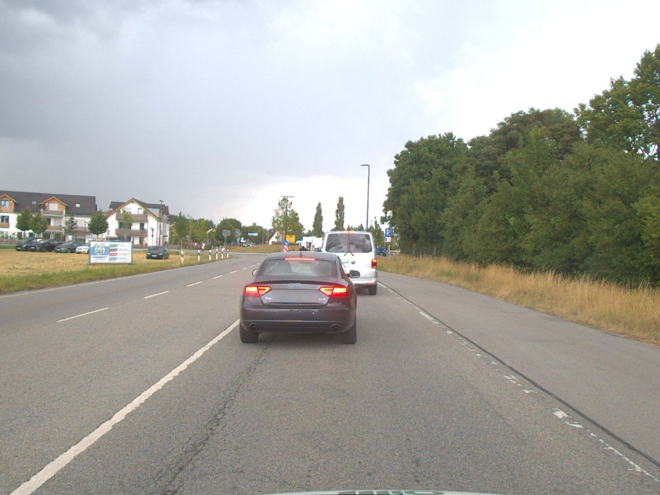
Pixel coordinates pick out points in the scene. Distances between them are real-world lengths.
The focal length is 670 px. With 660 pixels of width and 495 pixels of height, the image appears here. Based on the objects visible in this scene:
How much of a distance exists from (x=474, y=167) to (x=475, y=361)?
47.0m

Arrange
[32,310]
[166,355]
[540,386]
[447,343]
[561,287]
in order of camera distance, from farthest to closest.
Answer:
[561,287] → [32,310] → [447,343] → [166,355] → [540,386]

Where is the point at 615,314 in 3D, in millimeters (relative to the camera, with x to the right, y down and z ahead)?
(6773, 1528, 15561)

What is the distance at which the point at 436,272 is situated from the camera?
37955 millimetres

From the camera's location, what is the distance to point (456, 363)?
886 centimetres

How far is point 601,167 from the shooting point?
27.6 m

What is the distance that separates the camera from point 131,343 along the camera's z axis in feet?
34.3

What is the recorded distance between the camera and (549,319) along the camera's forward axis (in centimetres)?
1570

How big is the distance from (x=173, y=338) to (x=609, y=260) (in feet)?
63.3

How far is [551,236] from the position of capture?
30422mm

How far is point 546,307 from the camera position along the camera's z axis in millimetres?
19464

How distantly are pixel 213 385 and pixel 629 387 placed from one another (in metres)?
4.77

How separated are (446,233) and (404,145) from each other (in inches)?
1151

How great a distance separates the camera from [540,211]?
34.4 m

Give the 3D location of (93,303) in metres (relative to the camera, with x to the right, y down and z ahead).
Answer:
(-6.06, 1.37, 17.33)

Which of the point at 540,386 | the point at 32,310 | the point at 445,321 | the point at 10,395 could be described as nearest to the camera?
the point at 10,395

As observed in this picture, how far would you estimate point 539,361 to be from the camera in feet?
29.8

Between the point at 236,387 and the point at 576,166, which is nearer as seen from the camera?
the point at 236,387

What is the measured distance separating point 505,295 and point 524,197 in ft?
36.4

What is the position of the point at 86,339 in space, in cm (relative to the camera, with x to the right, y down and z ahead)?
(-388, 139, 1079)

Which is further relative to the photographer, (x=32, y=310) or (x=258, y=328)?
(x=32, y=310)

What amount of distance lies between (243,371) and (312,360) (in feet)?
3.84

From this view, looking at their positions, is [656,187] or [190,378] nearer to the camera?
[190,378]
